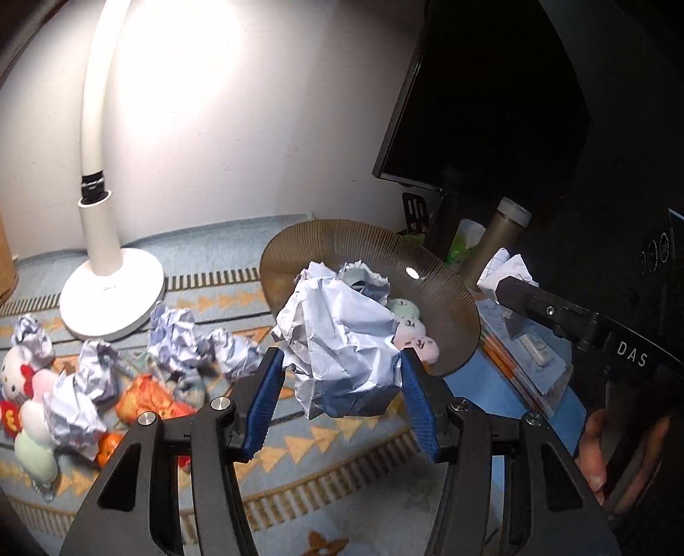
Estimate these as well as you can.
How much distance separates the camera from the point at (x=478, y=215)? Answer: 48.6 cm
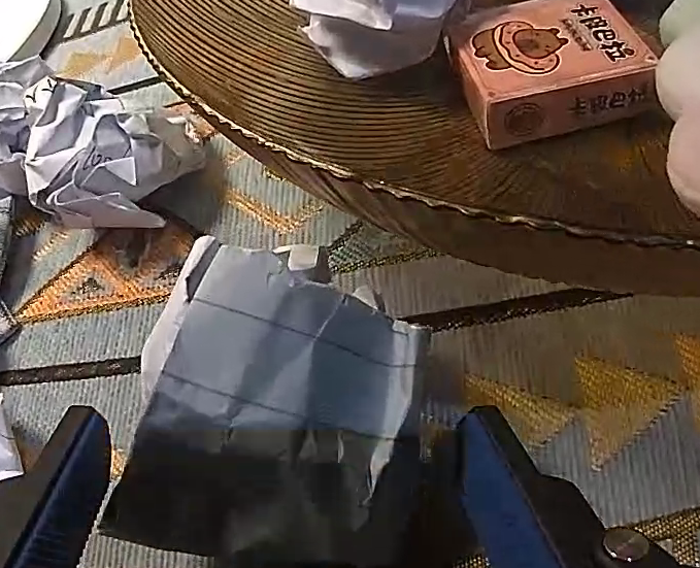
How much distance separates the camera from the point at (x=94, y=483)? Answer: 10.4 cm
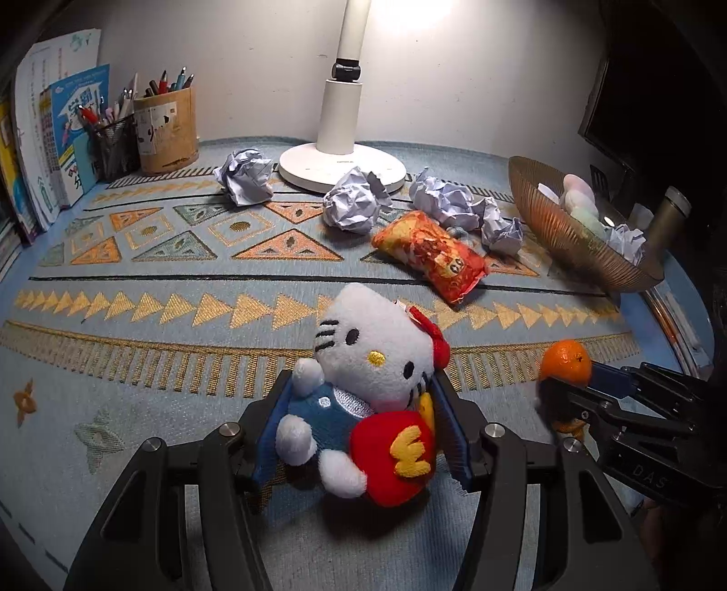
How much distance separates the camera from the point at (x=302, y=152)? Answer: 31.4 cm
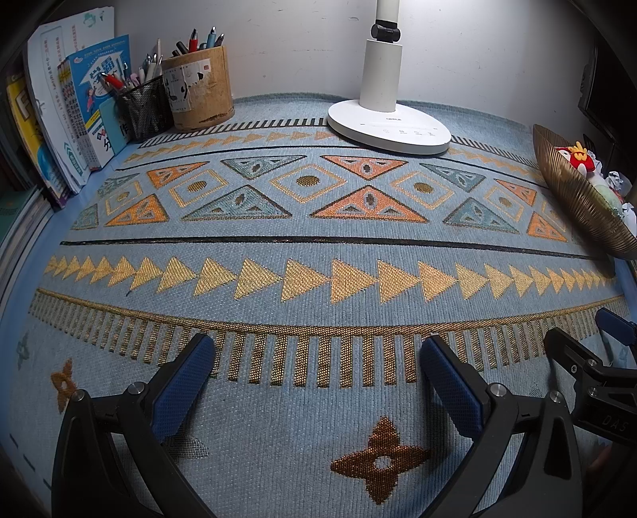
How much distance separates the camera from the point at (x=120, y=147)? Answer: 27.4 cm
